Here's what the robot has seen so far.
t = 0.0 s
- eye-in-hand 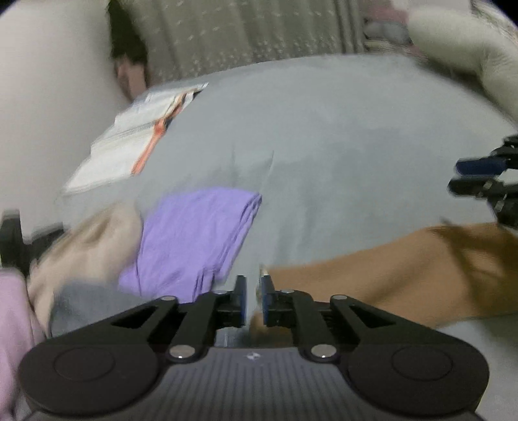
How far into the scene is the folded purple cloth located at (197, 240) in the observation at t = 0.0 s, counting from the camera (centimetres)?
29.1 cm.

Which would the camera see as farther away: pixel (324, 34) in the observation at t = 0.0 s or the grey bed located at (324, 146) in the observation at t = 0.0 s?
Pixel (324, 34) in the observation at t = 0.0 s.

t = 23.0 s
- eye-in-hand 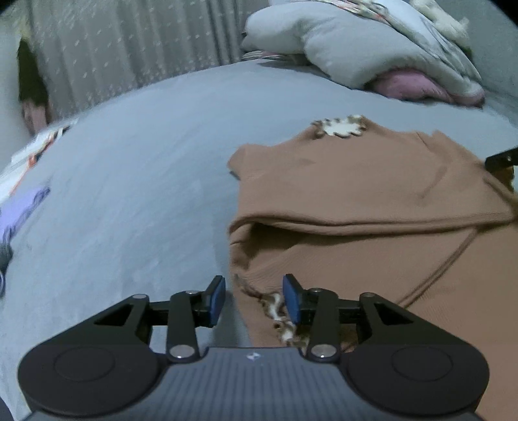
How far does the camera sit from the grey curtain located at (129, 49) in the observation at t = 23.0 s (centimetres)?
155.1 cm.

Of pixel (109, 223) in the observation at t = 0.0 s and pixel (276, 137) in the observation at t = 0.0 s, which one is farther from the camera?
Pixel (276, 137) in the observation at t = 0.0 s.

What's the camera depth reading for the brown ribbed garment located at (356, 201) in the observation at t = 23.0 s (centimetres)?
19.6 cm.

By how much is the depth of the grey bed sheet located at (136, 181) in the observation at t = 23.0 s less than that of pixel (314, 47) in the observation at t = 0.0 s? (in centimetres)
136.5 cm.

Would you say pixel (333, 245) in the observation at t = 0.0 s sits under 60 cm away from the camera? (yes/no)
Yes.

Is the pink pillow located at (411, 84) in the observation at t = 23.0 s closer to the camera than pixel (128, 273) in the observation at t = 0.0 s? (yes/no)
No.

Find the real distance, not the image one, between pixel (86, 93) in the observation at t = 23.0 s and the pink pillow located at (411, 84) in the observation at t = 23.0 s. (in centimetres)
250.7 cm.

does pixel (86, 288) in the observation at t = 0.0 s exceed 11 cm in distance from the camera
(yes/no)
Yes.

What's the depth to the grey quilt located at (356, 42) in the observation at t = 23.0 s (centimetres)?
46.6 cm.

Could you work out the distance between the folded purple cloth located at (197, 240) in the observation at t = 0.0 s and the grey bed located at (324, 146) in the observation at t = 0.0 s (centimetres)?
27.1 cm.

